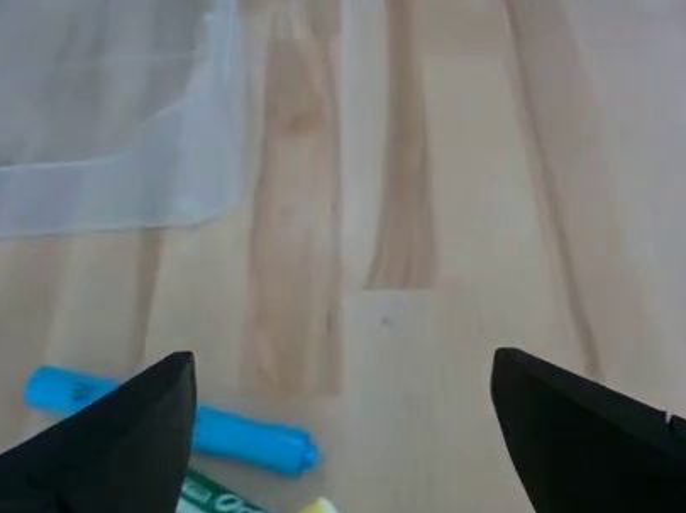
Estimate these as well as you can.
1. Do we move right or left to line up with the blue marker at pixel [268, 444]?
left
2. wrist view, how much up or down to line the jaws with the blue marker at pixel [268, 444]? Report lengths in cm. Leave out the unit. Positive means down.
7.1
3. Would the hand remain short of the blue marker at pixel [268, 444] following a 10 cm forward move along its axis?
No.
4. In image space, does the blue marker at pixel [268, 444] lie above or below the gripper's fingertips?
Below.
